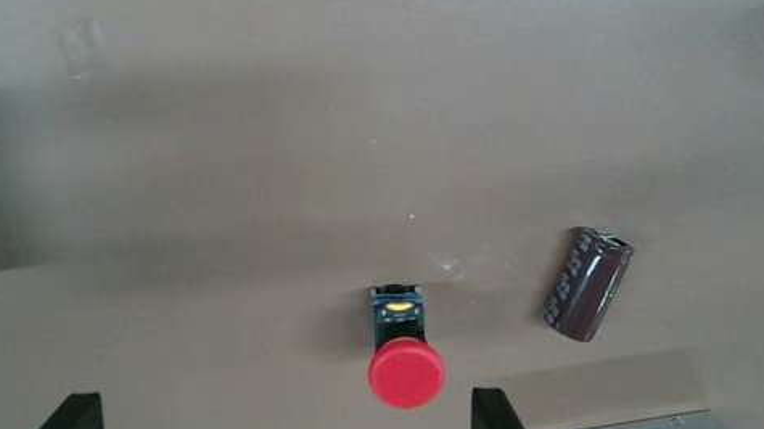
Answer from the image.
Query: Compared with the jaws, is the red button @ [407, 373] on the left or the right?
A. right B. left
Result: A
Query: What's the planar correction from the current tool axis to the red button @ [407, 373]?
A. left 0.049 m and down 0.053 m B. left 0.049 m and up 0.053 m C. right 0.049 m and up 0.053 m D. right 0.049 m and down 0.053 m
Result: D
